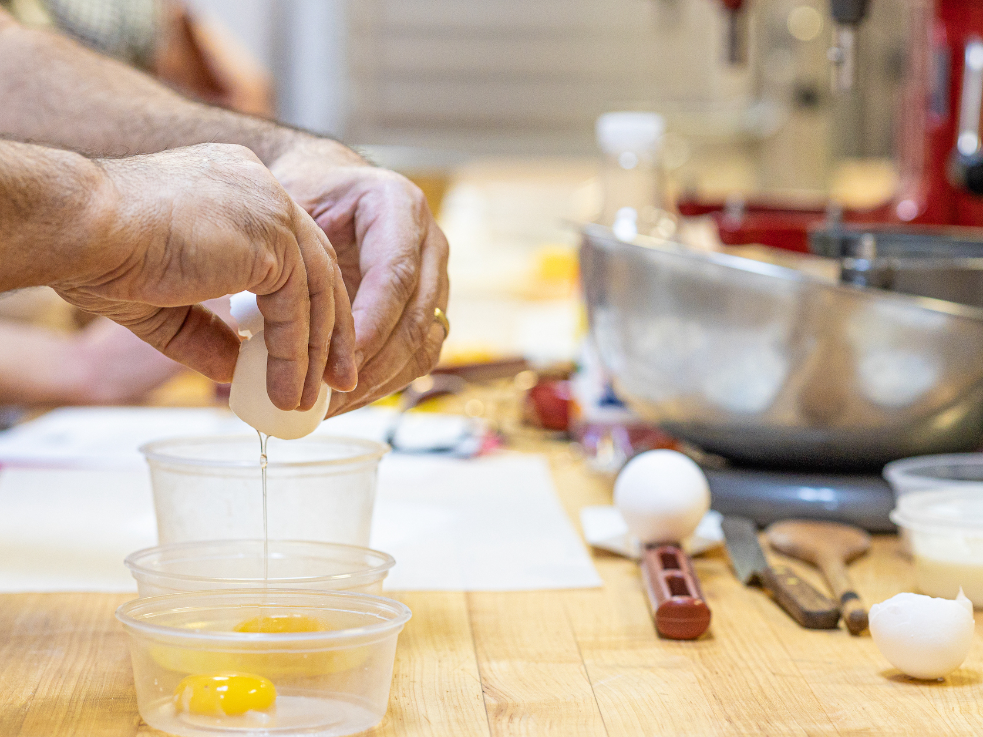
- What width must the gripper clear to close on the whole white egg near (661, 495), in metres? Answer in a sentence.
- To fit around the whole white egg near (661, 495), the fingers should spread 0.045 m.
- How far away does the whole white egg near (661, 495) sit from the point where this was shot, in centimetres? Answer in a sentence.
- The whole white egg near (661, 495) appears at a camera distance of 84.5 cm.
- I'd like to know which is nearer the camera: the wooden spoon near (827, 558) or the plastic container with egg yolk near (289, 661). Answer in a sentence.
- Between the wooden spoon near (827, 558) and the plastic container with egg yolk near (289, 661), the one that comes first in depth is the plastic container with egg yolk.
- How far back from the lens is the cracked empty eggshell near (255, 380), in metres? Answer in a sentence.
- From the viewpoint of this photo, the cracked empty eggshell near (255, 380) is 0.738 m away.
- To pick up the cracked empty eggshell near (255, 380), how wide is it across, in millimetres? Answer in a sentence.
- The cracked empty eggshell near (255, 380) is approximately 39 mm in width.
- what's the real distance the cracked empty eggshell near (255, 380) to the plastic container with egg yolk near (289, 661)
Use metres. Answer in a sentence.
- The direct distance between the cracked empty eggshell near (255, 380) and the plastic container with egg yolk near (289, 661) works out to 0.132 m.
